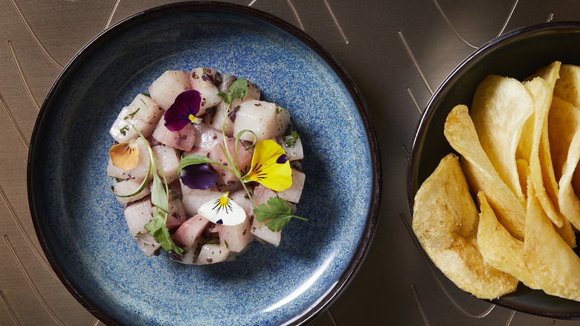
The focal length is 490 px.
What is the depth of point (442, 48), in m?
0.34
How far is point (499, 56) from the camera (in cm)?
29.8
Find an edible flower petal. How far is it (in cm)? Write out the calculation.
Position in the image: (270, 167)
Edge pixels: (259, 141), (280, 190)
Size in the image = sqrt((280 - 259)^2 + (190 - 141)^2) = 53 px
True size: about 3.2 cm
Distance = focal length * true size / size in the image = 490 * 3.2 / 53 = 29.6 cm
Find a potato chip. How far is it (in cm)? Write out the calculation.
Position in the image: (535, 142)
Edge pixels: (535, 78), (554, 222)
Size in the image = sqrt((554 - 535)^2 + (222 - 78)^2) = 145 px
True size: about 7.9 cm
Distance = focal length * true size / size in the image = 490 * 7.9 / 145 = 26.7 cm
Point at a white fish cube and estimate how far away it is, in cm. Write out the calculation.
Position in the image: (205, 87)
Edge pixels: (201, 68), (210, 107)
Size in the image = sqrt((210 - 201)^2 + (107 - 68)^2) = 40 px
True size: about 2.5 cm
Distance = focal length * true size / size in the image = 490 * 2.5 / 40 = 30.6 cm
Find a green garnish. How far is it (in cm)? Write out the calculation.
Position in the image: (275, 213)
Edge pixels: (253, 211), (307, 219)
Size in the image = sqrt((307 - 253)^2 + (219 - 211)^2) = 55 px
True size: about 3.2 cm
Distance = focal length * true size / size in the image = 490 * 3.2 / 55 = 28.5 cm
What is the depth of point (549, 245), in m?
0.27
